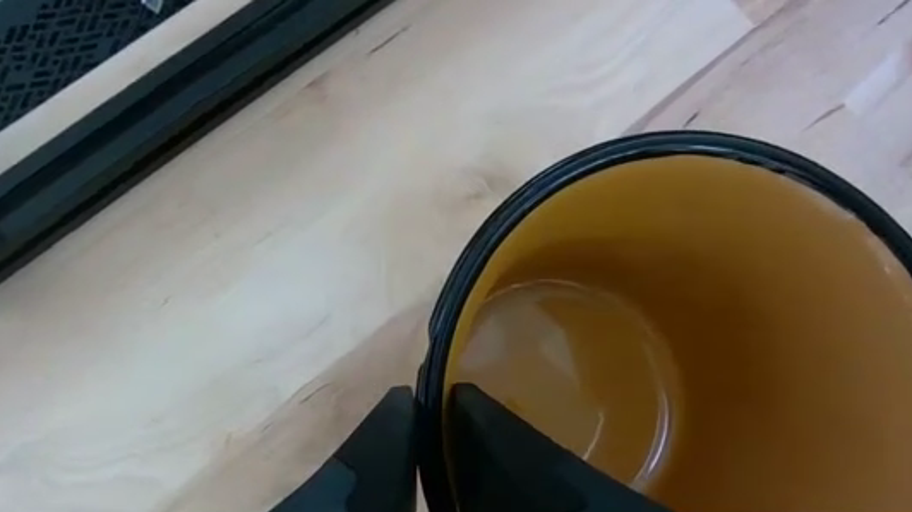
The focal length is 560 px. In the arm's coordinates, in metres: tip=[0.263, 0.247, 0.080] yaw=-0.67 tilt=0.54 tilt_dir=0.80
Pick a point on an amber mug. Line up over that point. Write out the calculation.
Amber mug: pixel (679, 305)
Spot straight below the gripper: (393, 415)
Error right in the picture ≈ 0.071 m
Error up in the picture ≈ 0.028 m
Picture right, in the arm's axes = (cos(yaw), sin(yaw)) = (cos(-0.67), sin(-0.67)) = (0.784, -0.621)
Picture up, in the arm's axes = (-sin(yaw), cos(yaw)) = (0.621, 0.784)
Move = error right · picture right + error up · picture up = 0.071 · (0.784, -0.621) + 0.028 · (0.621, 0.784) = (0.073, -0.022) m
New position = tip + move = (0.263, 0.247) + (0.073, -0.022) = (0.336, 0.225) m
Length of the move = √(0.073² + (-0.022)²) = 0.076 m
Lined up already (within 0.02 m)? 0.076 ≥ 0.02, so no
